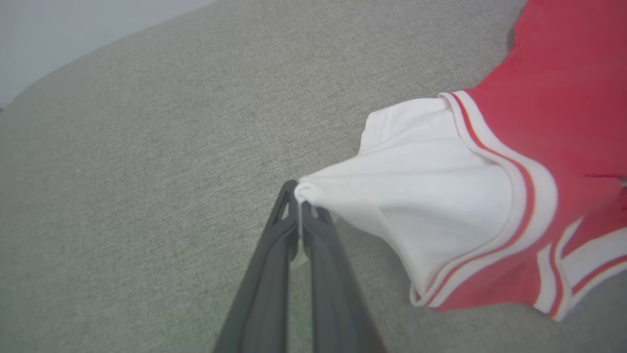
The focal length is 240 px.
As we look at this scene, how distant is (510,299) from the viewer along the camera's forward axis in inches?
4.74

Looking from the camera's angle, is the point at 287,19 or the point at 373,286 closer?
the point at 373,286

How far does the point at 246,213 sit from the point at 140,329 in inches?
3.48

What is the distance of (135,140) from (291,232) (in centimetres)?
19.4

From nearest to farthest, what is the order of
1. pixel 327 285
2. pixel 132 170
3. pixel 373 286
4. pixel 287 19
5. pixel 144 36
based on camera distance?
pixel 327 285 → pixel 373 286 → pixel 132 170 → pixel 287 19 → pixel 144 36

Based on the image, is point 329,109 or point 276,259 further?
point 329,109

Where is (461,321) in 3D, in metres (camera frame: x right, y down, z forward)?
(0.076, 0.080, 0.122)

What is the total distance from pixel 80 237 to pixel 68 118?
156mm

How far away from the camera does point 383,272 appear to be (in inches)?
5.34

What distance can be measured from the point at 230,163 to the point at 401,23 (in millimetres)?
201

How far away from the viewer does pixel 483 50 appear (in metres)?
0.193

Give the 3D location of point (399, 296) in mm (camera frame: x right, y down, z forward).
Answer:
(46, 69, 130)

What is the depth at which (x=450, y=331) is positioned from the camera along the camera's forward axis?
0.396 ft

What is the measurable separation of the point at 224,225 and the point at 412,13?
25.3 cm

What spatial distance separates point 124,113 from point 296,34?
0.182 m

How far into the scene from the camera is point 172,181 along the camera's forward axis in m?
0.172

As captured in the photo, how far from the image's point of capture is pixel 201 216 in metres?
0.158

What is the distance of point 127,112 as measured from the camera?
0.721ft

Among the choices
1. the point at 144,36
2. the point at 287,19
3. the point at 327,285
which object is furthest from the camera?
the point at 144,36

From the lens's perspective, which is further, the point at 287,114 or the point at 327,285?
the point at 287,114

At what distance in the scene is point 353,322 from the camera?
2.06 inches

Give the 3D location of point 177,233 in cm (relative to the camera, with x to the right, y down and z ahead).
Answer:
(-9.0, 4.2, 15.4)

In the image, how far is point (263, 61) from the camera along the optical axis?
0.224 metres
